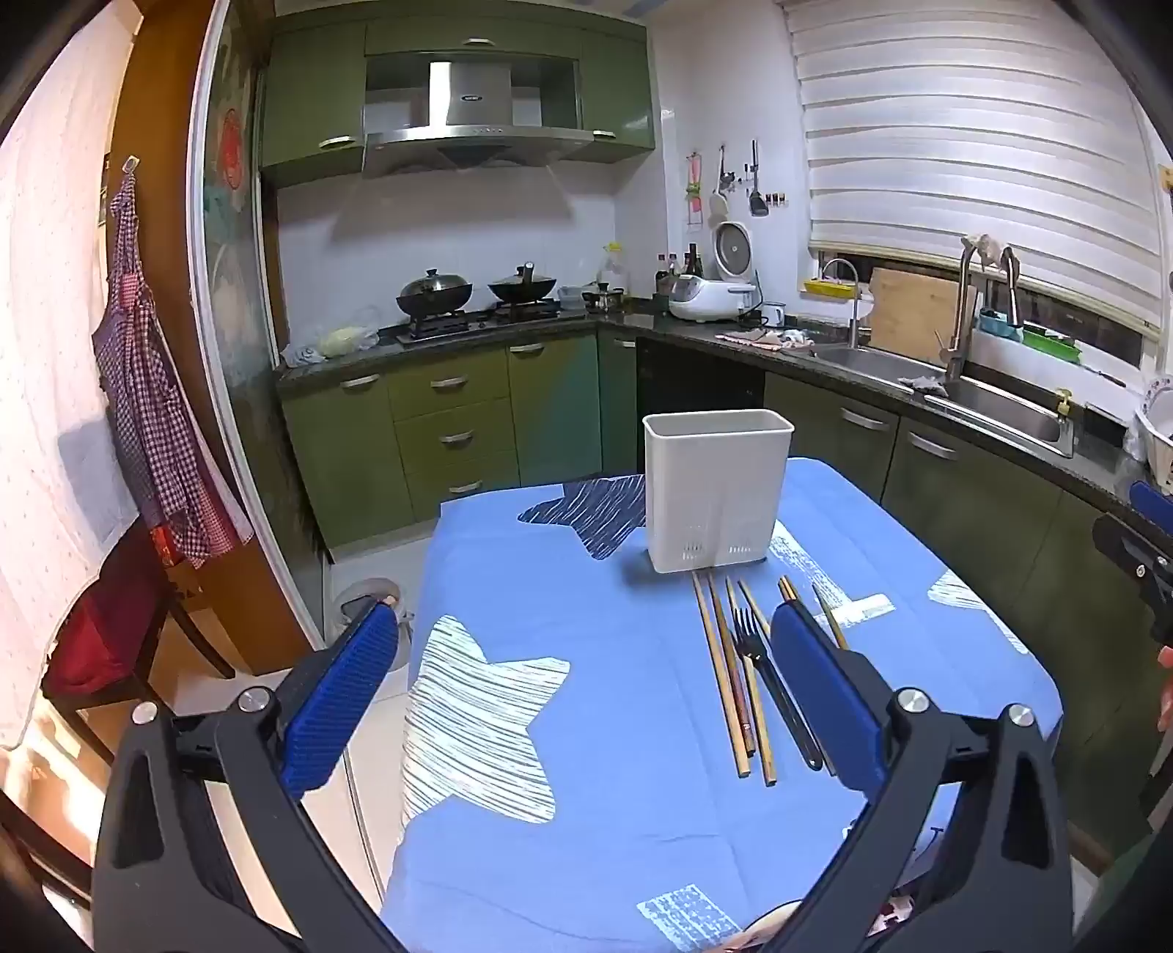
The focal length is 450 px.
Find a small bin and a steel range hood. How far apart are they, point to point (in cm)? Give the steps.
Small bin: at (715, 465), depth ≈ 41.3 cm
Steel range hood: at (470, 127), depth ≈ 130.3 cm
Gap in the image plane ≈ 145.1 cm
Depth gap = 130.3 − 41.3 = 89.0 cm
Total distance = √(gap in the image plane² + depth gap²) = √(145.1² + 89.0²) = 170.2 cm
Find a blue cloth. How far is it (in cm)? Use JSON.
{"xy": [661, 852], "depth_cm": 21.3}
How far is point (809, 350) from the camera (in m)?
1.12
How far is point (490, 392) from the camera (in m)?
1.72
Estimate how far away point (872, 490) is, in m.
0.89
